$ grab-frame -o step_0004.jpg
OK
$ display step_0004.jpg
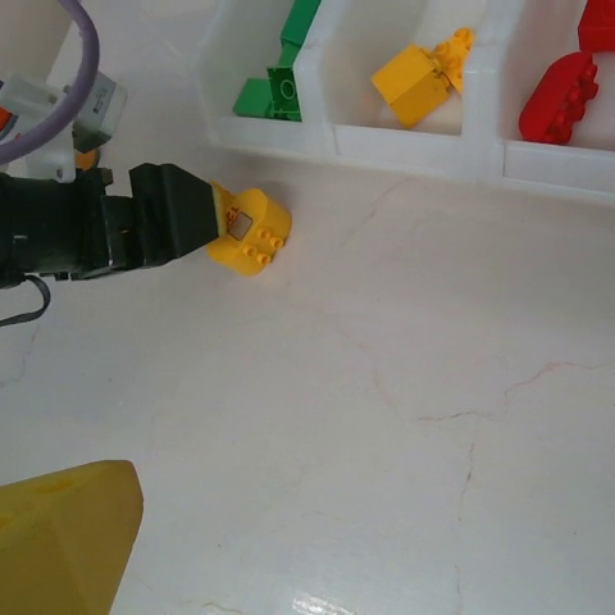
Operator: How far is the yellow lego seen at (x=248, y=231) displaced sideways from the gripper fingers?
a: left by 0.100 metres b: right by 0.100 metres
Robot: a
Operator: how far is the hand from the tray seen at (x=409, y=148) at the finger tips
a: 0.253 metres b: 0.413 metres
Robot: a
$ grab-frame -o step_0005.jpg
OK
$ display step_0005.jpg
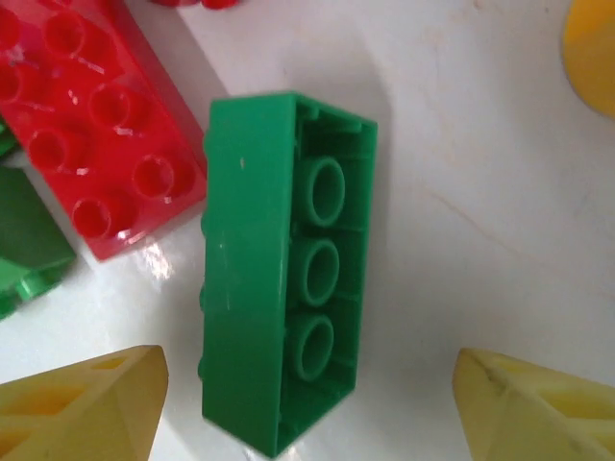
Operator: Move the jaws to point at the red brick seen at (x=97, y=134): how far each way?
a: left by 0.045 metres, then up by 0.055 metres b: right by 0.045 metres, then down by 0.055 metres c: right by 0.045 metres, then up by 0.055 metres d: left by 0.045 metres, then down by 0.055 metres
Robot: a
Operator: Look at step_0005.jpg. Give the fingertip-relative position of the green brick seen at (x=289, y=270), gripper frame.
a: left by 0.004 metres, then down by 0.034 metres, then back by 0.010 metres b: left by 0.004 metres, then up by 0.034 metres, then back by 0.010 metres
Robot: b
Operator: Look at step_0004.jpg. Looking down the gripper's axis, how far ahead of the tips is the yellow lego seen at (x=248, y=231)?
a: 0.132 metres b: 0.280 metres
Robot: b
